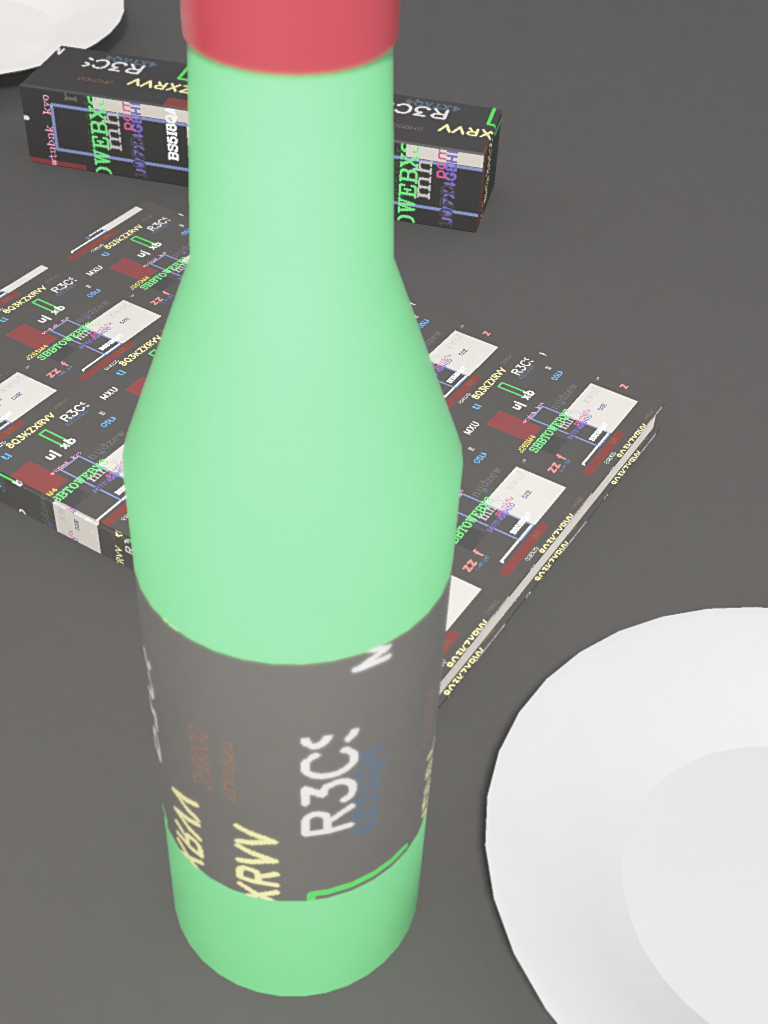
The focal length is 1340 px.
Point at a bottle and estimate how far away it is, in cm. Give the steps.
Location: (292, 508)
Opposite edges: (126, 498), (458, 498)
Size in the image = 458 - 126 = 332 px
Real size ≈ 5.7 cm
Depth = focal length · real size / size in the image = 1340 · 5.7 / 332 = 23.0 cm
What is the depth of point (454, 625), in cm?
37.9
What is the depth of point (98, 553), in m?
0.413
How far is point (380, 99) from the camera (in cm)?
18.6
